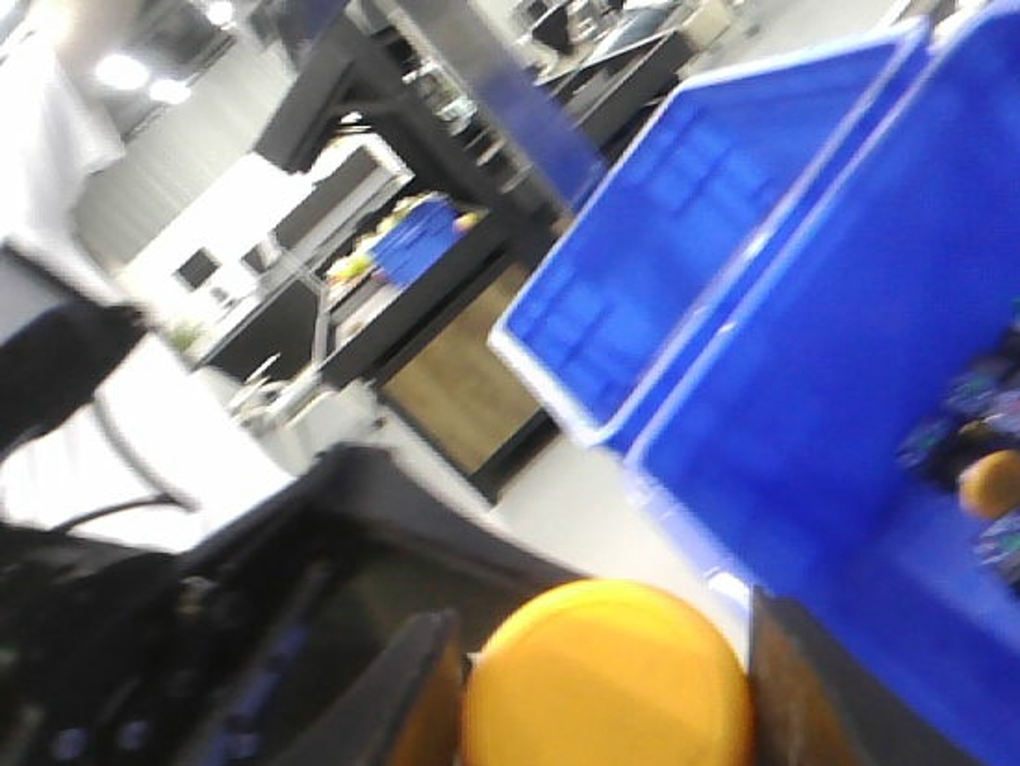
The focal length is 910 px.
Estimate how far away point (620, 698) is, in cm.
11.5
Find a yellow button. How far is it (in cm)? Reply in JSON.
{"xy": [607, 722], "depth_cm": 11.3}
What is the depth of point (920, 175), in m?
0.512
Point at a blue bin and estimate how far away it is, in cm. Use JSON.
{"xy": [748, 143], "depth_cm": 88.7}
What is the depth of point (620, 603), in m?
0.126
